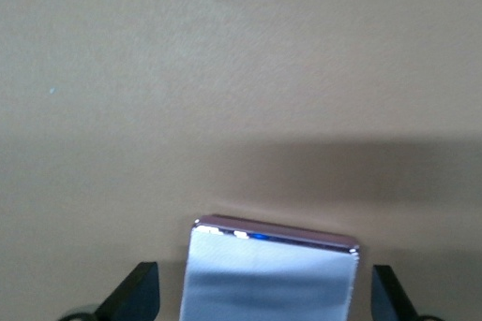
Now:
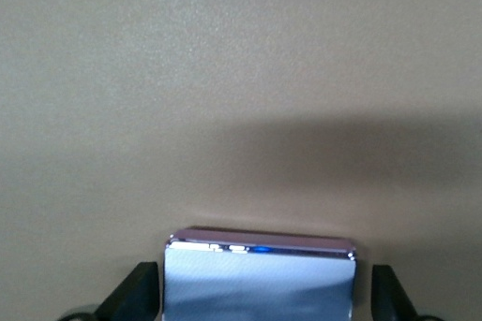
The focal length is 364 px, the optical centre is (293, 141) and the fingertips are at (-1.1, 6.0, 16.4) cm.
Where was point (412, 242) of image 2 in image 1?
[409, 246]
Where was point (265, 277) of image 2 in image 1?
[276, 264]
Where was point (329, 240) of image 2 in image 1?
[335, 236]
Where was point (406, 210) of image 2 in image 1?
[406, 218]
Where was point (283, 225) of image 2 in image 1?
[295, 221]
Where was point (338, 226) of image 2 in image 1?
[343, 226]
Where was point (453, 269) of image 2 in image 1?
[446, 272]
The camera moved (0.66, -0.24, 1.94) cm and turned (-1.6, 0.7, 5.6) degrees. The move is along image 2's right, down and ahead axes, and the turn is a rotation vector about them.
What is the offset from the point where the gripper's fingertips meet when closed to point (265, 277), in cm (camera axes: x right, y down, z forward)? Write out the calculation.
Match in image 1: (276, 264)
Lens distortion: small
Corrected for the turn = (276, 264) rotated by (1.6, -0.7, -5.6) degrees = (283, 254)
Shift in y = 254 − 277 = -23 px
Pixels from centre = 254 − 141 = 113 px
Depth = (focal length × move down − pixels from centre × move ahead) ÷ shift = (364 × (-0.24) − 113 × 1.94) ÷ (-23) = (-87.36 − 219.22) ÷ (-23) = -306.58 ÷ (-23) = 13.3 cm
Right of the camera = (x − centre x) × depth ÷ focal length = (265 − 293) × 13.3 ÷ 364 = -1.0 cm
Down from the camera = (y − centre y) × depth ÷ focal length = (277 − 141) × 13.3 ÷ 364 = 5.0 cm
From the fingertips = (right, down, depth) − fingertips = (-1.0, 5.0, 13.3) − (-1.1, 6.0, 16.4) = (0.1, -1.0, -3.1) cm
Between the fingers? maybe
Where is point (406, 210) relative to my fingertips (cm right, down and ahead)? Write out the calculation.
Match in image 1: (406, 218)
Lens distortion: small
Corrected for the turn = (406, 218) rotated by (1.6, -0.7, -5.6) degrees = (407, 196)
Shift in y = 196 − 210 = -14 px
Pixels from centre = 196 − 141 = 55 px
Depth = (focal length × move down − pixels from centre × move ahead) ÷ shift = (364 × (-0.24) − 55 × 1.94) ÷ (-14) = (-87.36 − 106.7) ÷ (-14) = -194.06 ÷ (-14) = 13.9 cm
Right of the camera = (x − centre x) × depth ÷ focal length = (406 − 293) × 13.9 ÷ 364 = 4.3 cm
Down from the camera = (y − centre y) × depth ÷ focal length = (210 − 141) × 13.9 ÷ 364 = 2.6 cm
From the fingertips = (right, down, depth) − fingertips = (4.3, 2.6, 13.9) − (-1.1, 6.0, 16.4) = (5.4, -3.4, -2.5) cm
Between the fingers? no
